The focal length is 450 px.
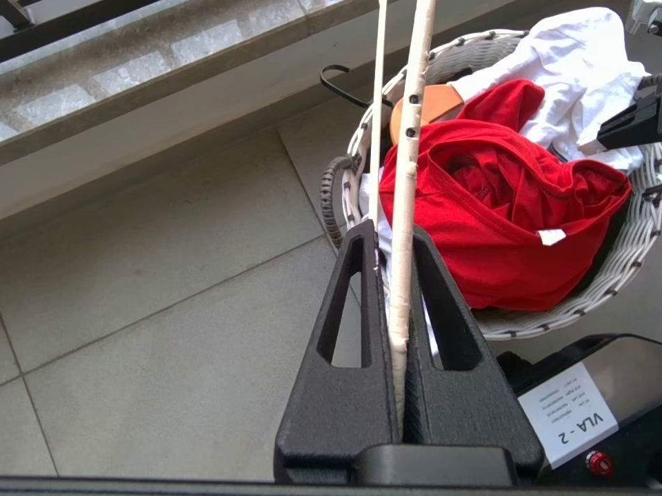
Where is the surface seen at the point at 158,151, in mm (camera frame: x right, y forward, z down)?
(-306, 820, -172)

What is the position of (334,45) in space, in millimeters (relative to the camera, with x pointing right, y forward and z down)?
(6, 735, -329)

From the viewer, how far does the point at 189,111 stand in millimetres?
742

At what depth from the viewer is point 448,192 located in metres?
0.460

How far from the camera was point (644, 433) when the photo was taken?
57.0cm

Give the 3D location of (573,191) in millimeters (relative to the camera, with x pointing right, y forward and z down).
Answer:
(241, 440, -56)

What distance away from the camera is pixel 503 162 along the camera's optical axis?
0.437 m

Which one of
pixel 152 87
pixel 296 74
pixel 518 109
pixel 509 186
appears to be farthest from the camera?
pixel 296 74

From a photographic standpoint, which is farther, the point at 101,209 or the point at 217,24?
the point at 101,209

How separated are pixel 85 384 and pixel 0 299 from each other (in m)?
0.228

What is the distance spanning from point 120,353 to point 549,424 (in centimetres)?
73.1

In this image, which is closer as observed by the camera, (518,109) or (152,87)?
(518,109)

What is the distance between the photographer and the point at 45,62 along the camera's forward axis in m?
0.624

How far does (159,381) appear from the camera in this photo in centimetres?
84.3

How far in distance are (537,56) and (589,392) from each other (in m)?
0.427

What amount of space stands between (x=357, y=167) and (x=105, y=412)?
66.4cm

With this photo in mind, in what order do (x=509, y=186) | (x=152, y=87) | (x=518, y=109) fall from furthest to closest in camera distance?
(x=152, y=87) → (x=518, y=109) → (x=509, y=186)

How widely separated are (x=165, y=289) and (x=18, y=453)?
0.387m

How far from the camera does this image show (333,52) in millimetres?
761

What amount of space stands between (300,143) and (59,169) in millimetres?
418

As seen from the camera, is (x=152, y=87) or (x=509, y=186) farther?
(x=152, y=87)

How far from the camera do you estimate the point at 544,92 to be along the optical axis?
0.516 metres

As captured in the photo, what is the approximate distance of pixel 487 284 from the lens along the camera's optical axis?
1.502 feet
